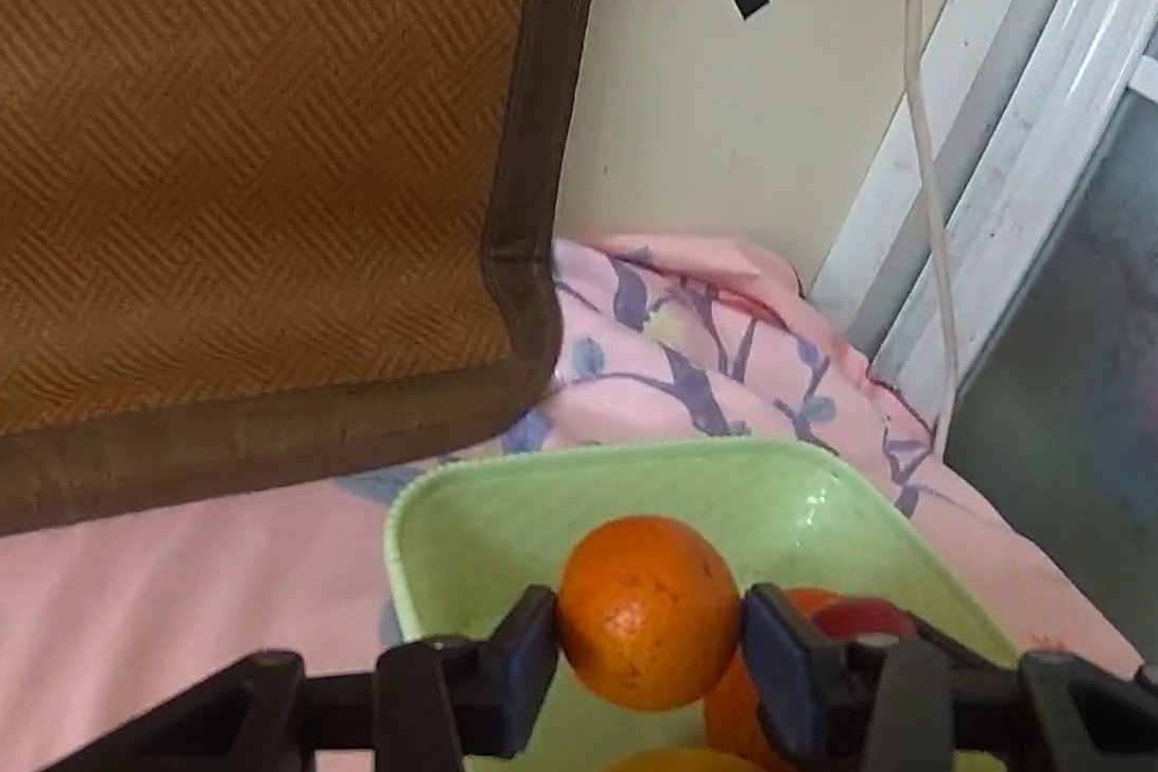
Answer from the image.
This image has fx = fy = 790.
how wide would u say the large orange near (646, 602) is
Measure in cm. ~3.3cm.
How far away from the viewer does the pink cloth sit? Measure in cm. ~18.9cm.
Please tell me whether the large orange near (646, 602) or the green tray is farther from the camera. The green tray.
